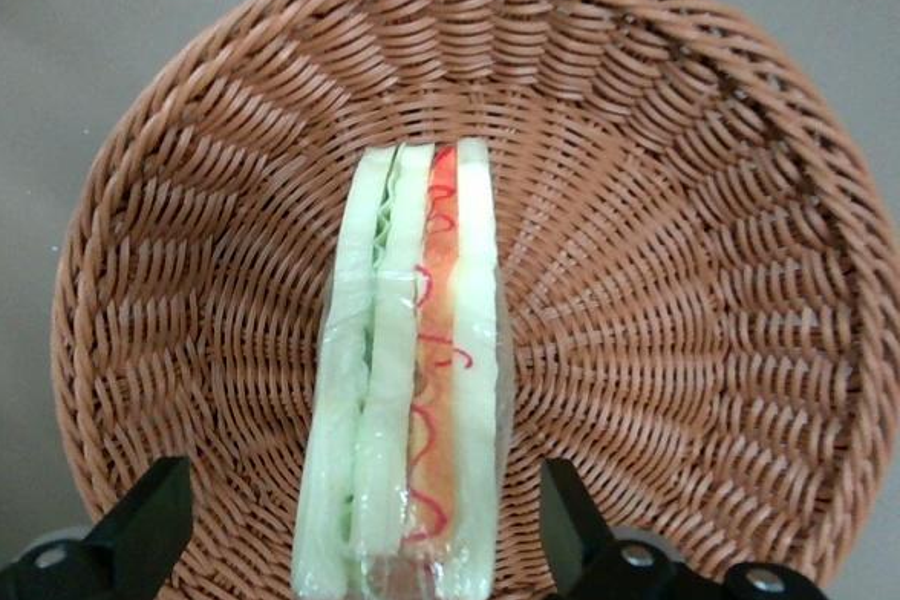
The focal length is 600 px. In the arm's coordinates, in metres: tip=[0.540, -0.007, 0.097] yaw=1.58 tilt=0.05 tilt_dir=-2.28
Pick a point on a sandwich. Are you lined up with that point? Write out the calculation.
Sandwich: pixel (410, 392)
Spot straight below the gripper: (370, 467)
Gap right in the image ≈ 0.011 m
Gap up in the image ≈ 0.022 m
Image right, in the arm's axes = (cos(yaw), sin(yaw)) = (cos(1.58), sin(1.58)) = (-0.009, 1.000)
Image up, in the arm's axes = (-sin(yaw), cos(yaw)) = (-1.000, -0.009)
Move = gap right × image right + gap up × image up = 0.011 × (-0.009, 1.000) + 0.022 × (-1.000, -0.009) = (-0.022, 0.011) m
Goal = tip + move = (0.540, -0.007) + (-0.022, 0.011) = (0.518, 0.004) m
Distance to move = √((-0.022)² + 0.011²) = 0.025 m
Lined up (within 0.02 m)? 0.025 ≥ 0.02, so no
